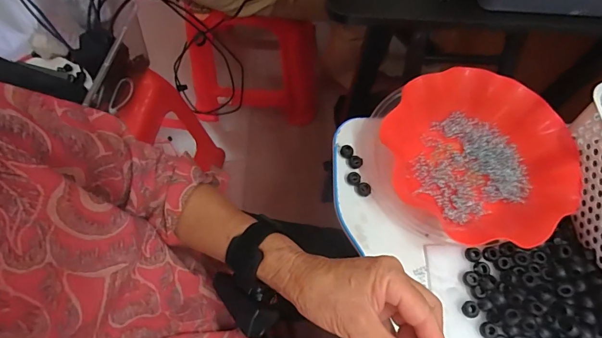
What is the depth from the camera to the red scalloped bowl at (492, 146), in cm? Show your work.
Opposite edges: (382, 143), (575, 143)
Real span across the line of sight: about 24.3 cm
Span in pixels = 575 - 382 = 193 px
Focal length: about 370 px
Depth = focal length * real span / span in pixels = 370 * 24.3 / 193 = 46.6 cm
